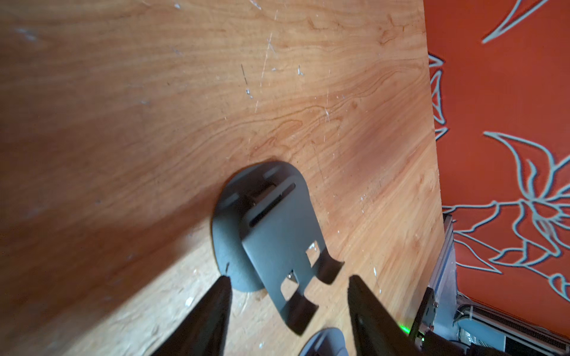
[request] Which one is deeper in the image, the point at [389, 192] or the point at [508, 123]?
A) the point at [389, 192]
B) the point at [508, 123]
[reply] B
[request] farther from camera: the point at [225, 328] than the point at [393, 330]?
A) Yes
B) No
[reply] A
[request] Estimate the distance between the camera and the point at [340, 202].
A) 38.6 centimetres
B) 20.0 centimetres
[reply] B
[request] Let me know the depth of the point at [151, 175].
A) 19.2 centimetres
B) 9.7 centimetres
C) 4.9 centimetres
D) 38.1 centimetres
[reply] B
